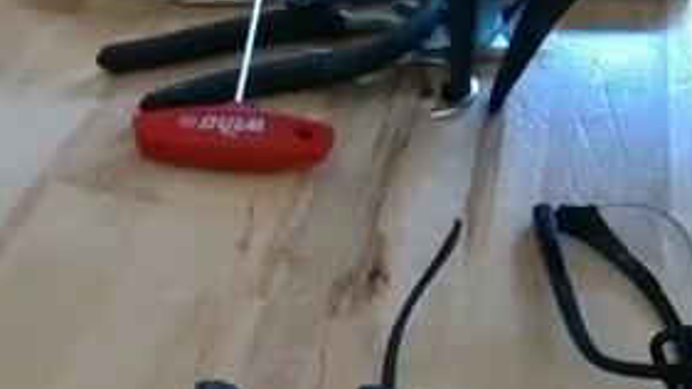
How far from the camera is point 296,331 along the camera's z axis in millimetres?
255

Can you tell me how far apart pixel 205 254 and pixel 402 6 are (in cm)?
16.3

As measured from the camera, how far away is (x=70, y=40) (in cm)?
36.6

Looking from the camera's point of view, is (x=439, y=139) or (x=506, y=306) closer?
(x=506, y=306)

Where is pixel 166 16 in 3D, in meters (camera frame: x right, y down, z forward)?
(-0.087, -0.086, 0.384)

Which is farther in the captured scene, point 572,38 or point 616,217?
point 572,38

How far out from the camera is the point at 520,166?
32.3 centimetres

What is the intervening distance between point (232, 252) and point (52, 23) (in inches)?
6.86

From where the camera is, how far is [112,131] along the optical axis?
0.321m

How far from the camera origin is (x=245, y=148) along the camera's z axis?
11.71 inches

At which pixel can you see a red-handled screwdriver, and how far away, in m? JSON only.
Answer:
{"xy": [232, 136], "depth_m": 0.299}

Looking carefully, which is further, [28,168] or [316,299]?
[28,168]

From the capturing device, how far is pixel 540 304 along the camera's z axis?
0.273 metres

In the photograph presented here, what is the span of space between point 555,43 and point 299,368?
21.3cm

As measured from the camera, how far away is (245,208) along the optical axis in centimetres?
29.4

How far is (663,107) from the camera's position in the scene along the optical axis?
1.169 feet

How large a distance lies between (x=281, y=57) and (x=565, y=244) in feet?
0.480

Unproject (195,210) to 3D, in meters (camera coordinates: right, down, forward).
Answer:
(-0.056, 0.006, 0.291)
